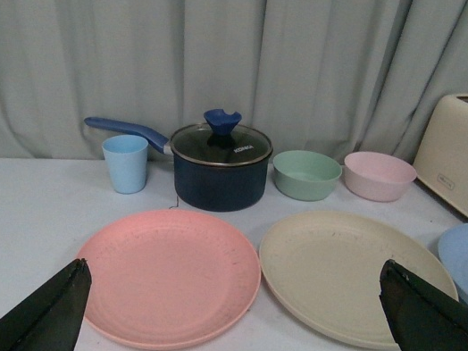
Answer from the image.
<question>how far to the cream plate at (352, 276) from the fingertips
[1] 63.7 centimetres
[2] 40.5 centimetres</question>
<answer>2</answer>
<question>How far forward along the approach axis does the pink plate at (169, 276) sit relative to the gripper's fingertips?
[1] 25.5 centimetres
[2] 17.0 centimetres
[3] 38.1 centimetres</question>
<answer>1</answer>
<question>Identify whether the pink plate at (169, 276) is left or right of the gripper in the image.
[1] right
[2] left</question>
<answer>2</answer>
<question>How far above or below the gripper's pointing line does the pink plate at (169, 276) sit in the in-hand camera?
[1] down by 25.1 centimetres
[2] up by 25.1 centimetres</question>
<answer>1</answer>
